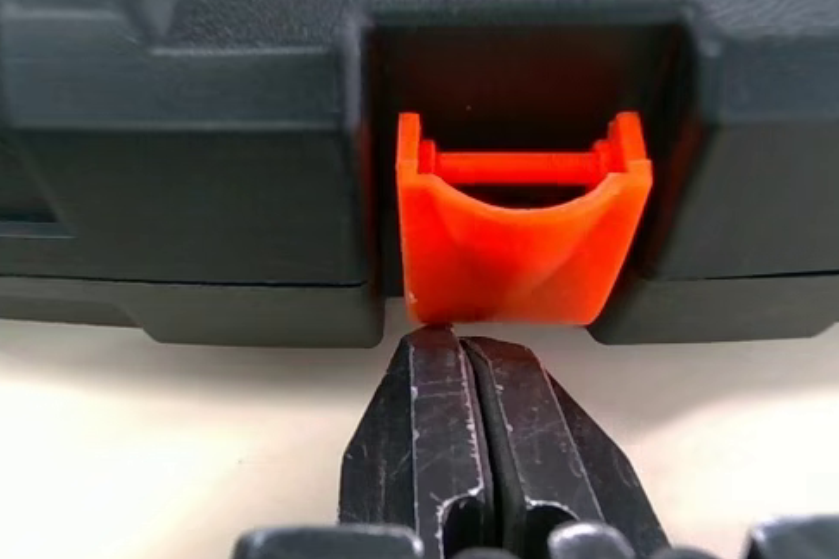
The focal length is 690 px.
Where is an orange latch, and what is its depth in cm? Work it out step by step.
Position in the image: (522, 240)
Opposite edges: (399, 219), (641, 219)
Size in pixels = 641 − 399 = 242 px
Physical size ≈ 2.5 cm
Depth = focal length × physical size ÷ size in pixels = 690 × 2.5 ÷ 242 = 7.1 cm
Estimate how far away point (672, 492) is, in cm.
10.1
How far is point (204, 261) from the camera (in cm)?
8.1
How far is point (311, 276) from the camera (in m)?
0.082
